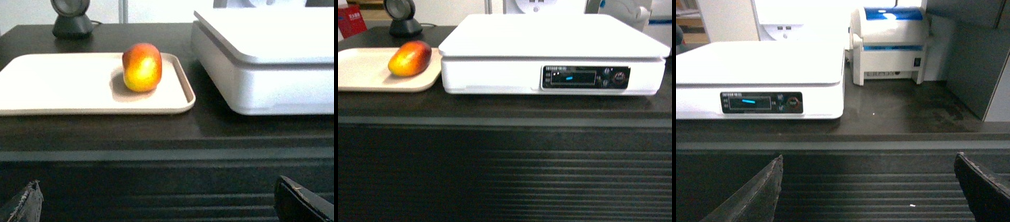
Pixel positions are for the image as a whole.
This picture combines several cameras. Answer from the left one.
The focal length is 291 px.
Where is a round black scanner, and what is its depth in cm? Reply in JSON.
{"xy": [71, 8], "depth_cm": 68.1}
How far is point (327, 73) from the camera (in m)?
0.315
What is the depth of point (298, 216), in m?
0.080
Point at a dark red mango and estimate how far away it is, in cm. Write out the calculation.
Pixel: (143, 67)
Edges: (122, 68), (162, 68)
Apparent span = 162 - 122 = 40 px
Actual span ≈ 5.7 cm
Distance = focal length · actual span / apparent span = 291 · 5.7 / 40 = 41.5 cm
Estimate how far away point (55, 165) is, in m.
0.345
